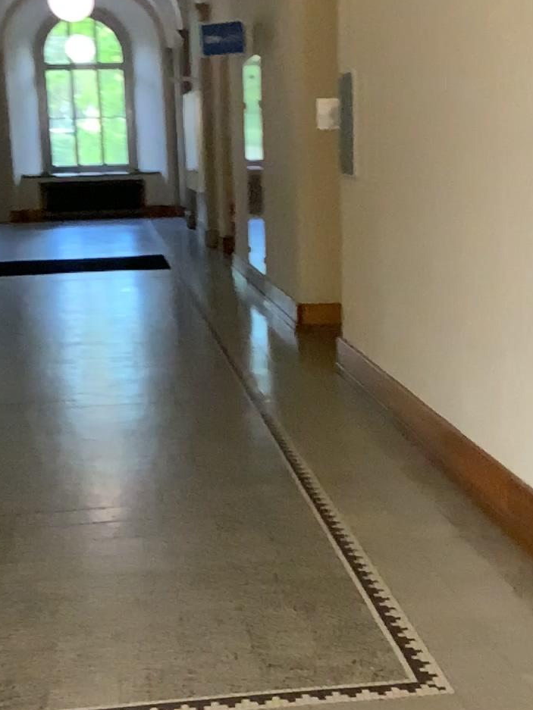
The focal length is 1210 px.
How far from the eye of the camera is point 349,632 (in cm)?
366

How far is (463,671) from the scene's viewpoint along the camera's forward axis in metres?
3.36

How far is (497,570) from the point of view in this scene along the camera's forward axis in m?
4.16

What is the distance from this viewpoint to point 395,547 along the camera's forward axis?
4405mm

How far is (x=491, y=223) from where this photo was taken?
185 inches
